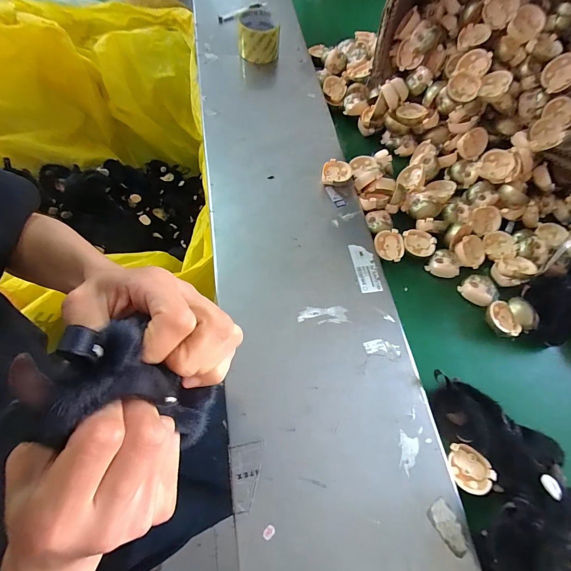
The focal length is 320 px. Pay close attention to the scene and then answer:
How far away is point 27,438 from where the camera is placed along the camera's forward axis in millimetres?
157

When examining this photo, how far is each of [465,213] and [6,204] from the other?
1.989 ft

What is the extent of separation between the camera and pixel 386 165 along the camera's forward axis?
54.3 centimetres

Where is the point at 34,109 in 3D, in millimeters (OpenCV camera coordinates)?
(-607, -424, 761)

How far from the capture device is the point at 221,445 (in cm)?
41.7

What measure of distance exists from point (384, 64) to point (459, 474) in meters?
0.682

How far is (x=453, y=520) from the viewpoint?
0.338m

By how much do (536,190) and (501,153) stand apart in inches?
3.79

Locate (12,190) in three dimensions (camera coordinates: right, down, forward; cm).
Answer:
(-28.7, -10.0, 33.1)

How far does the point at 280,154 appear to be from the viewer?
56.1cm

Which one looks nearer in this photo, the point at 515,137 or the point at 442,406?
the point at 442,406

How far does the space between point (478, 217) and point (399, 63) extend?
319 mm

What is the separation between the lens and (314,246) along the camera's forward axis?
476mm

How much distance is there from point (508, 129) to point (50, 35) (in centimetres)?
96.5

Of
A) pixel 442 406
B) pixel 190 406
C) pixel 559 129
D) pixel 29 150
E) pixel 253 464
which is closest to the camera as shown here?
pixel 190 406

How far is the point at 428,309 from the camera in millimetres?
483

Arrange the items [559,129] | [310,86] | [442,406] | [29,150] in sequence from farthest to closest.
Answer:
[29,150] > [310,86] > [559,129] > [442,406]

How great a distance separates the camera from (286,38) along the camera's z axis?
709mm

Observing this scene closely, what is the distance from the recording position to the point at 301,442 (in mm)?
359

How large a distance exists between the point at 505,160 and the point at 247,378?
0.527 m

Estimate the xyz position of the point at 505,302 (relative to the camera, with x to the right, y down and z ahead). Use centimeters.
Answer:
(31.9, 2.5, 46.9)

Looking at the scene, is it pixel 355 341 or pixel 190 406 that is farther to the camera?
pixel 355 341

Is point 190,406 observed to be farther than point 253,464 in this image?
No
